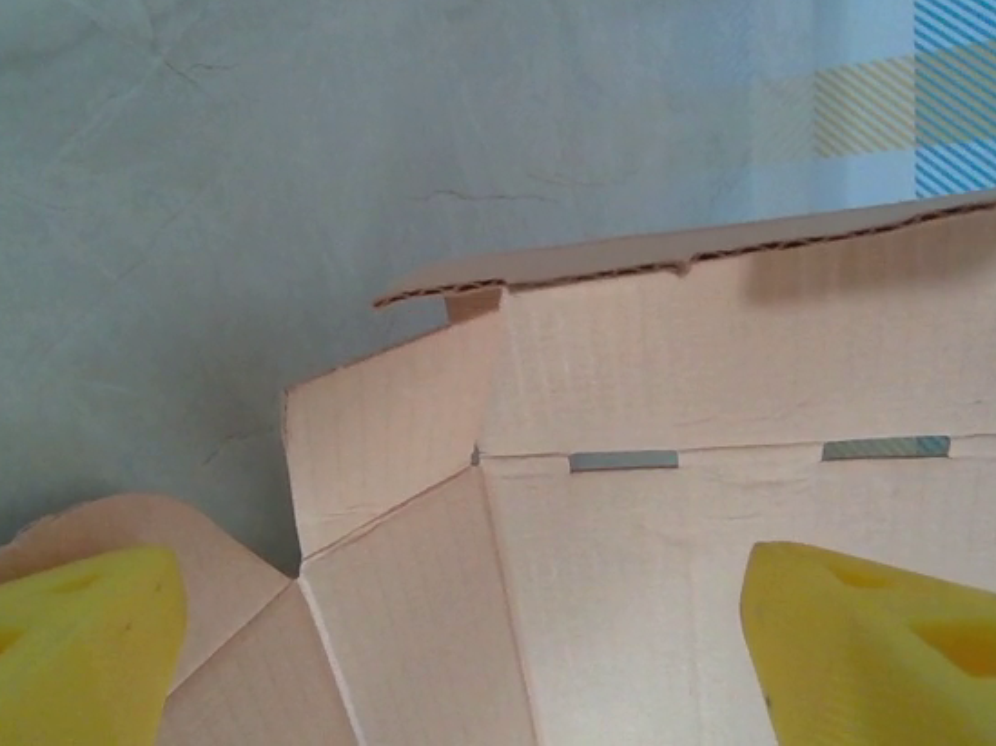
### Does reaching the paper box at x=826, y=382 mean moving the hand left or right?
right

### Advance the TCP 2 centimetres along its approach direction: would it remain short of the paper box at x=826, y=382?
yes

